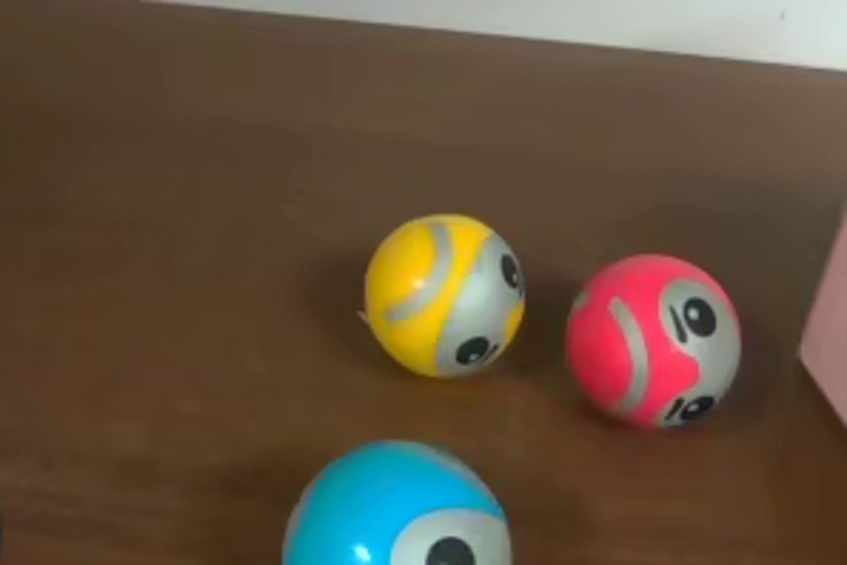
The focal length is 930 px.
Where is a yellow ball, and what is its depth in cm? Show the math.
Location: (446, 278)
Edge pixels: (444, 215), (444, 375)
Apparent size = 375 - 215 = 160 px
Actual size ≈ 5.6 cm
Distance = focal length × actual size / apparent size = 930 × 5.6 / 160 = 32.5 cm
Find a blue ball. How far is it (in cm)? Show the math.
Location: (394, 535)
Edge pixels: (283, 552), (509, 552)
Apparent size = 509 - 283 = 226 px
Actual size ≈ 5.7 cm
Distance = focal length × actual size / apparent size = 930 × 5.7 / 226 = 23.5 cm
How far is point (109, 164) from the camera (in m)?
0.469
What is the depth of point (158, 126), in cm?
50.4
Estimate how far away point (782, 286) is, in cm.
40.8
